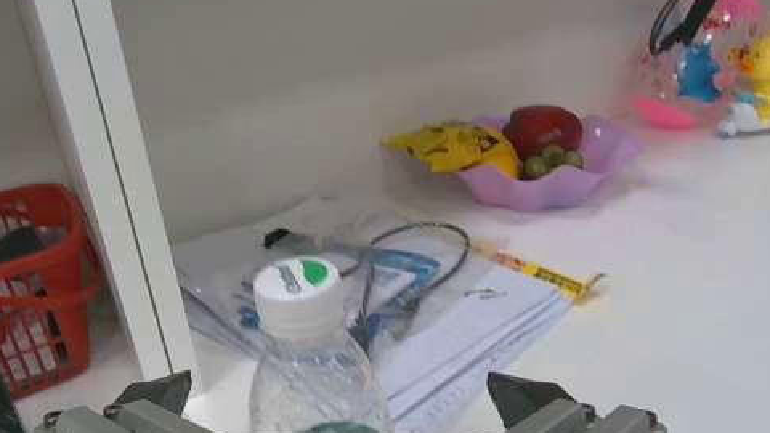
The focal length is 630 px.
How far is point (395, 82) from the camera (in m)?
0.717
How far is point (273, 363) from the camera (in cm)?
23.9
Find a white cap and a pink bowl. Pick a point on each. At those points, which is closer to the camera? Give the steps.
White cap: at (297, 292), depth ≈ 22.2 cm
Pink bowl: at (608, 146), depth ≈ 69.8 cm
Depths: 22.2 < 69.8
Answer: white cap
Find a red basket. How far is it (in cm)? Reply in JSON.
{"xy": [31, 299], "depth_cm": 42.4}
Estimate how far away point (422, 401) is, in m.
0.412
